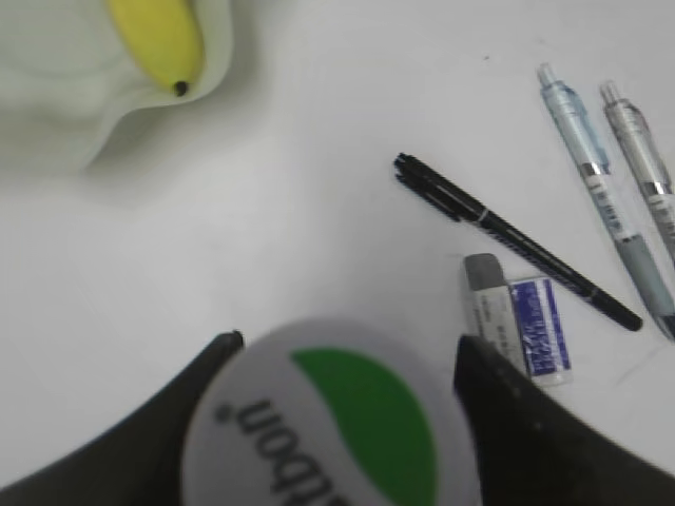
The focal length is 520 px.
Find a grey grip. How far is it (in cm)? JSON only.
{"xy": [634, 252], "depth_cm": 25.2}
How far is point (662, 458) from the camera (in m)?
0.250
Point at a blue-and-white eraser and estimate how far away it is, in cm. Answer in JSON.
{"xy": [550, 368], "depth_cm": 24.3}
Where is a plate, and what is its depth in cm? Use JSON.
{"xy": [71, 79], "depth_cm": 25.7}
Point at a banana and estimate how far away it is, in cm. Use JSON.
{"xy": [160, 32], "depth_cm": 20.9}
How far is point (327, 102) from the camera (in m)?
0.260
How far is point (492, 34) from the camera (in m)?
0.263
